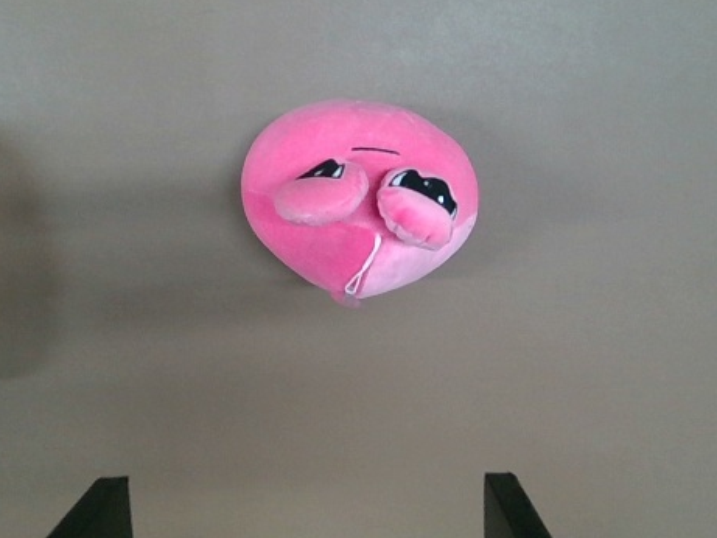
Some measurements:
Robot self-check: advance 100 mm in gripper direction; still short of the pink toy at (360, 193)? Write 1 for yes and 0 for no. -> 1
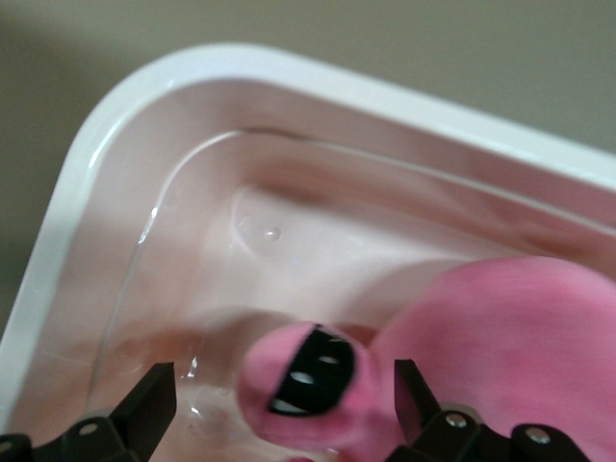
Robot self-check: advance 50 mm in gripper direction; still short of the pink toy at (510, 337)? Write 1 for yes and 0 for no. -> 0
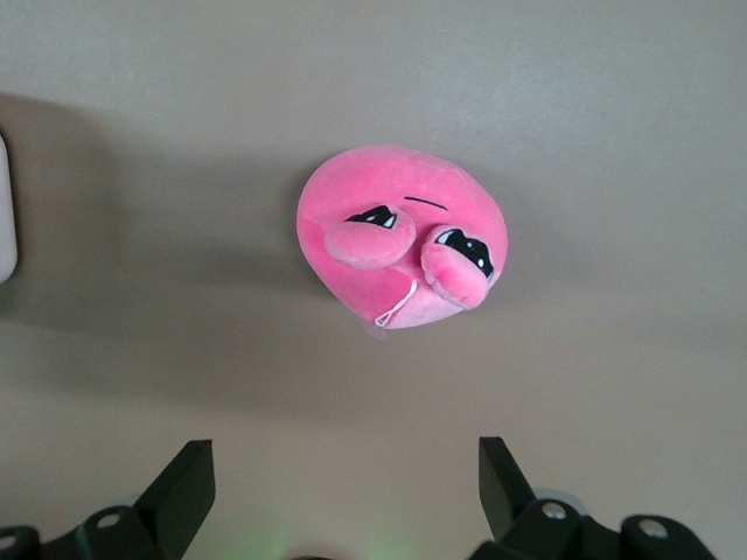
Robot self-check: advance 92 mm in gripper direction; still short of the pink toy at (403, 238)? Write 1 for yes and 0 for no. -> 1
